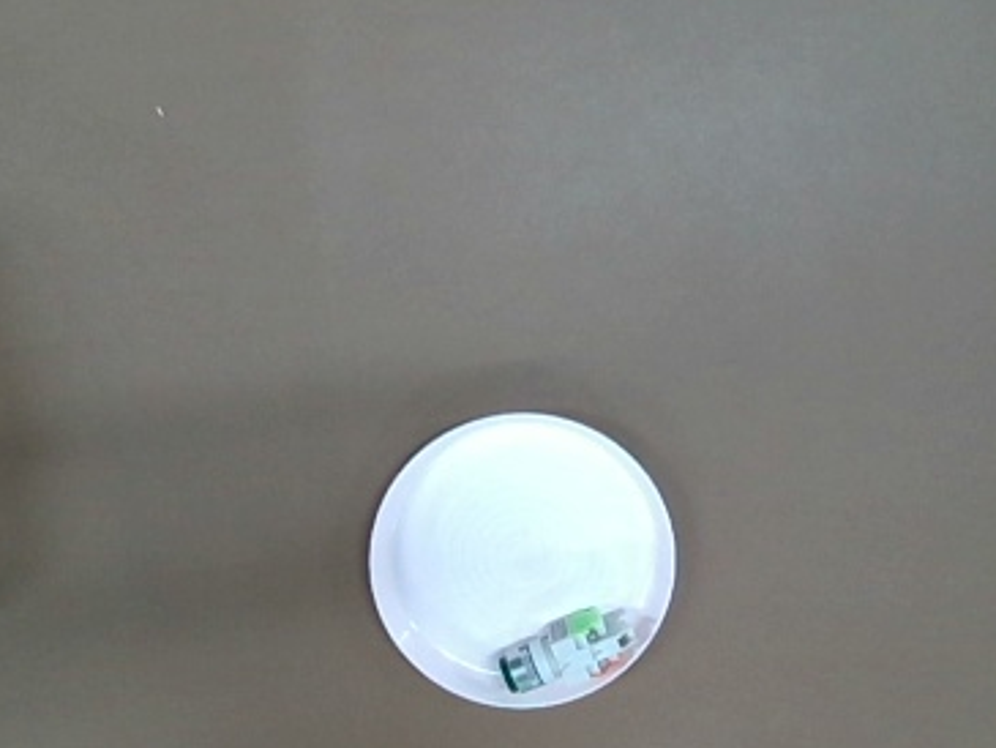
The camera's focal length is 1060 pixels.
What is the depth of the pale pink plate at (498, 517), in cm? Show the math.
Physical size ≈ 18.6 cm
Edges: (416, 667), (630, 453)
Size in pixels = √((630 − 416)² + (667 − 453)²) = 303 px
Distance from the camera = focal length × physical size ÷ size in pixels = 1060 × 18.6 ÷ 303 = 65.1 cm
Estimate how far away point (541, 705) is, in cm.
67.0
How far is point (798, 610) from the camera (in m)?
0.660
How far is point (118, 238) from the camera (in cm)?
62.3
